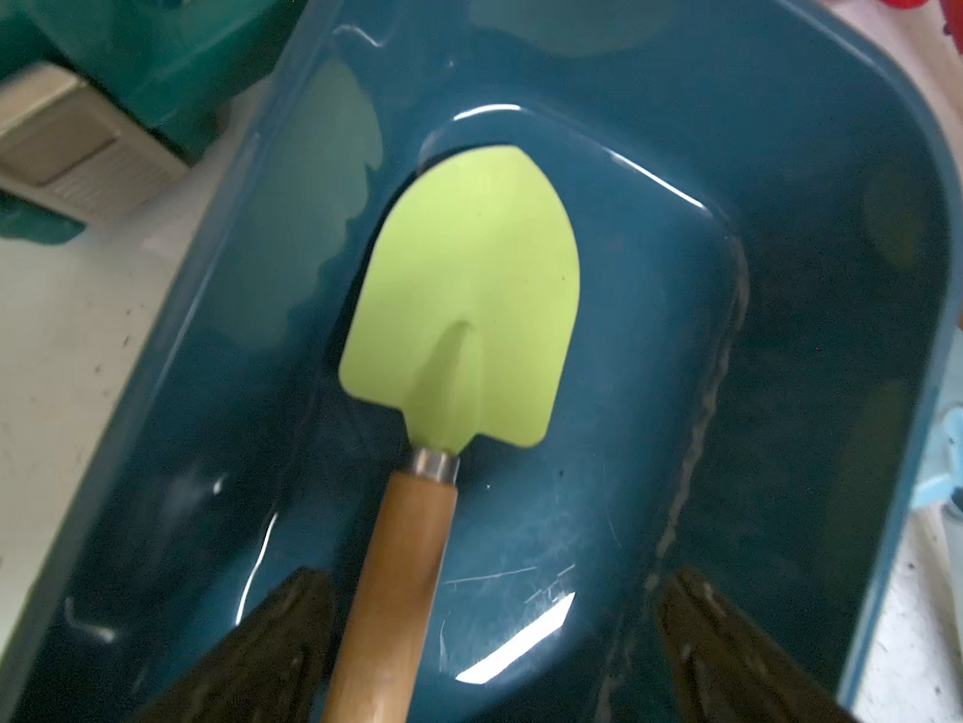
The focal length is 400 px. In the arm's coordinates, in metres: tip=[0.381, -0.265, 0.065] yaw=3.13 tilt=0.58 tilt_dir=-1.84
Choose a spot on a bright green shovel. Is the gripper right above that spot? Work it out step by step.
Bright green shovel: pixel (468, 302)
Spot straight below the gripper: (473, 521)
Gap right in the image ≈ -0.003 m
Gap up in the image ≈ 0.073 m
Image right, in the arm's axes = (cos(yaw), sin(yaw)) = (cos(3.13), sin(3.13)) = (-1.000, 0.012)
Image up, in the arm's axes = (-sin(yaw), cos(yaw)) = (-0.012, -1.000)
Move = gap right * image right + gap up * image up = -0.003 * (-1.000, 0.012) + 0.073 * (-0.012, -1.000) = (0.002, -0.073) m
Goal = tip + move = (0.381, -0.265) + (0.002, -0.073) = (0.383, -0.338) m
Distance to move = sqrt(0.002^2 + (-0.073)^2) = 0.073 m
Lined up (within 0.02 m)? 0.073 >= 0.02, so no
